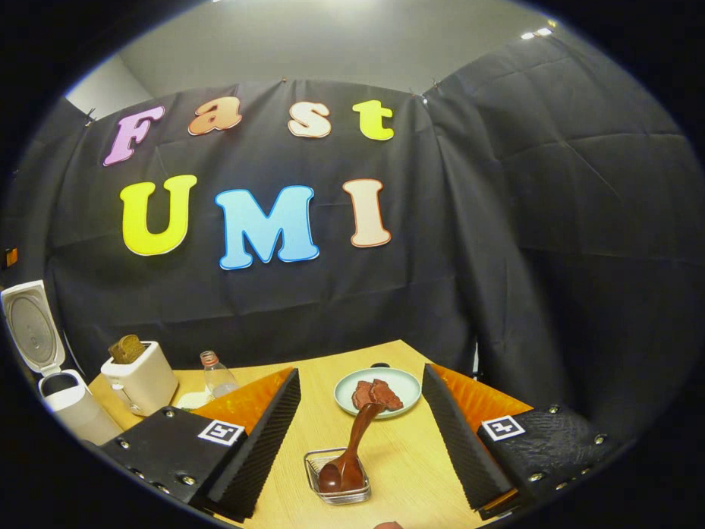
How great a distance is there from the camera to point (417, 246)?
1032 mm

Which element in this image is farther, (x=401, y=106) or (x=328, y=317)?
(x=401, y=106)

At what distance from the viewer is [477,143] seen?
2.856ft

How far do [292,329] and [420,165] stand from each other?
99.2 cm

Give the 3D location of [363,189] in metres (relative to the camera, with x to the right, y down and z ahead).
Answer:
(0.043, -0.353, 0.977)

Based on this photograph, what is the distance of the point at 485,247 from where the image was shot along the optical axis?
0.879m

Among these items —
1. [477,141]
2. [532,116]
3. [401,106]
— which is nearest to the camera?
[532,116]

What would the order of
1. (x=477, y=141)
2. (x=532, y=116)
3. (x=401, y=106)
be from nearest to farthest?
1. (x=532, y=116)
2. (x=477, y=141)
3. (x=401, y=106)

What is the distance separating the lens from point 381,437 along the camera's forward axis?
0.349 meters

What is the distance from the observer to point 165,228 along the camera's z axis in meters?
0.703

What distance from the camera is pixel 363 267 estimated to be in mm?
958

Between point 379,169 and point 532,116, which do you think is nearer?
point 532,116

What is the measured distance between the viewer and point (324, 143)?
933 millimetres

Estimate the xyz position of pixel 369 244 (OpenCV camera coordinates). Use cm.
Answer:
(6.9, -9.2, 97.2)

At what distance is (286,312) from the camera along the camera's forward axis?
861 millimetres

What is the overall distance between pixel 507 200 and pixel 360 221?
60.1cm

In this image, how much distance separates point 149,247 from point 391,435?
3.224 feet

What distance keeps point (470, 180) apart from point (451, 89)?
27.11 inches

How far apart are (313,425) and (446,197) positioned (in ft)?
3.559

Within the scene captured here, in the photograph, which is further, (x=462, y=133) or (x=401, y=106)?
(x=401, y=106)

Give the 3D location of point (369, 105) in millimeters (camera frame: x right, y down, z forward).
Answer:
(81, -932, 1013)

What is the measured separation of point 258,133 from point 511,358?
1.445 meters

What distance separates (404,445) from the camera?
1.032 ft
